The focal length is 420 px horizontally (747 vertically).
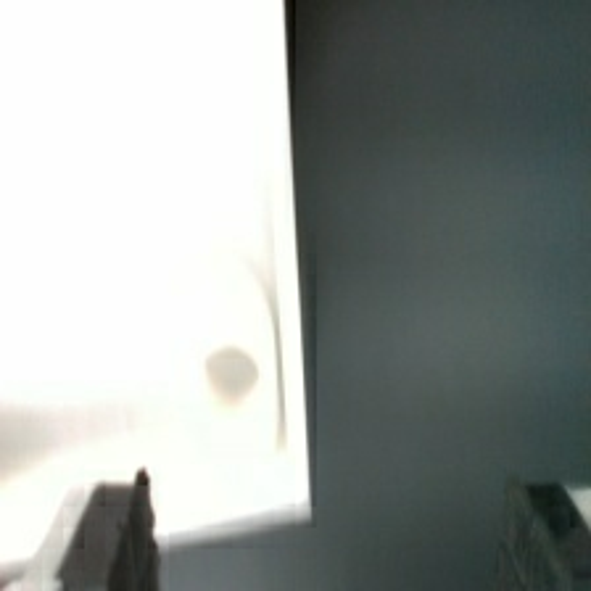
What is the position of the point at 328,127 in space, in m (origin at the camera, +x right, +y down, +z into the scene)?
(0.011, -0.035, 0.160)

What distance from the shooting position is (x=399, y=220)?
0.551 feet

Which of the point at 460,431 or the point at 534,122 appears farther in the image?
the point at 460,431

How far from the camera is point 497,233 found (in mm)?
171

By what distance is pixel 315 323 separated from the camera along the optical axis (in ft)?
0.57

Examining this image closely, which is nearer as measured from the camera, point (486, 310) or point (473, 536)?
point (486, 310)

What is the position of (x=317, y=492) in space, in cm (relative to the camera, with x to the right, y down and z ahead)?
(0.8, 5.2, 19.0)

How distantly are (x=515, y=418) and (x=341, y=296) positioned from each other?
0.09 meters

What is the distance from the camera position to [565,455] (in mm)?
194

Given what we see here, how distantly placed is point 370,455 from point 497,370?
0.06m

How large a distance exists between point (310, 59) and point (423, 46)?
0.04 meters

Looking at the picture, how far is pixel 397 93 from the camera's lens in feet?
0.52

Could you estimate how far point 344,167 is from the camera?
163 mm

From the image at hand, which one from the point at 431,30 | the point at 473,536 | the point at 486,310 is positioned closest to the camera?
the point at 431,30

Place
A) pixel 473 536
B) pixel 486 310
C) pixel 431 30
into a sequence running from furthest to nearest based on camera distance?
pixel 473 536 > pixel 486 310 > pixel 431 30

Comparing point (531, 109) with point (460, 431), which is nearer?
point (531, 109)

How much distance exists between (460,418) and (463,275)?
3.8 cm

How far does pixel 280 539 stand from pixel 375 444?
0.165 ft

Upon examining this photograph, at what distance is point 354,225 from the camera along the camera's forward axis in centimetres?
16.7

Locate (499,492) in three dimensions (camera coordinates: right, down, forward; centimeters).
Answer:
(9.4, 5.3, 19.6)

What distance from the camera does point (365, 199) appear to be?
16.5 cm

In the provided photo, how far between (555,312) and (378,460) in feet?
0.27

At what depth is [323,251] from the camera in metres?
0.17
